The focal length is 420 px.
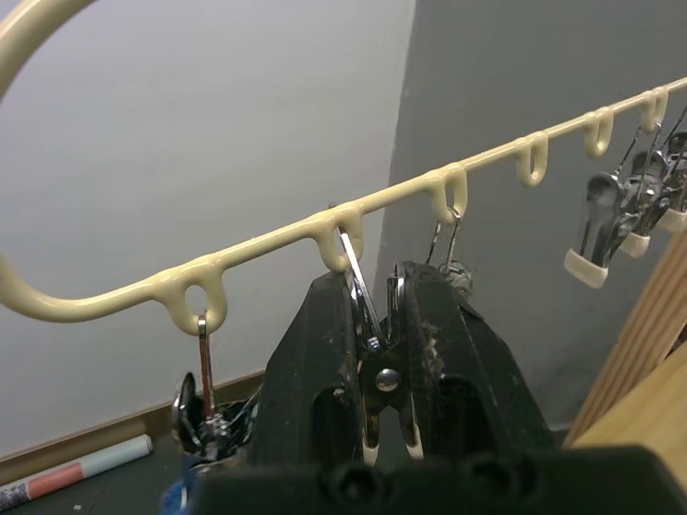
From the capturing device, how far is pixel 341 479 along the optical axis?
0.163ft

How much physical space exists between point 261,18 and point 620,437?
2.308 ft

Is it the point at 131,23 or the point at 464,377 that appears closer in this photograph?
the point at 464,377

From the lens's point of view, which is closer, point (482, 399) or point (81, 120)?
point (482, 399)

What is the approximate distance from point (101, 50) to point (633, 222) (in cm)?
65.6

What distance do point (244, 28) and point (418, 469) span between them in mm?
721

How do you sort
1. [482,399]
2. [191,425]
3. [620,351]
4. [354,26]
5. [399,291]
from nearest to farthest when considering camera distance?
[482,399], [399,291], [191,425], [620,351], [354,26]

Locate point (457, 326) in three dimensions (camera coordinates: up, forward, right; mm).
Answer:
(-12, 73, 19)

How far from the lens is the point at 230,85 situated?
0.68 m

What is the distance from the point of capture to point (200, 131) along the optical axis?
2.298ft

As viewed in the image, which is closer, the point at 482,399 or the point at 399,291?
the point at 482,399

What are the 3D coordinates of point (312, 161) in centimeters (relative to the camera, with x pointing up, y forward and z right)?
(18.3, 82.8, -7.3)

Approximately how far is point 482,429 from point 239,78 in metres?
0.72

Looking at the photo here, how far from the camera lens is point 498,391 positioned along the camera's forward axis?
63 millimetres

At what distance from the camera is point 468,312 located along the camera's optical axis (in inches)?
3.04

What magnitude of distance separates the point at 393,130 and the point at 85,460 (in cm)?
97.1

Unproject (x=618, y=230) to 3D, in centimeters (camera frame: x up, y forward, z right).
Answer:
(1.0, 17.6, 11.2)

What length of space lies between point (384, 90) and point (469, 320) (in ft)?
2.69

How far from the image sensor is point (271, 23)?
659 millimetres

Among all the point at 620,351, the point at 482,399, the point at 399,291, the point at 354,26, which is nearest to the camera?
the point at 482,399

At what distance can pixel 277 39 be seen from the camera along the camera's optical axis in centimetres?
67.8

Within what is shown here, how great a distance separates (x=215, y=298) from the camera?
0.325ft

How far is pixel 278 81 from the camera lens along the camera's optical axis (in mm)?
715
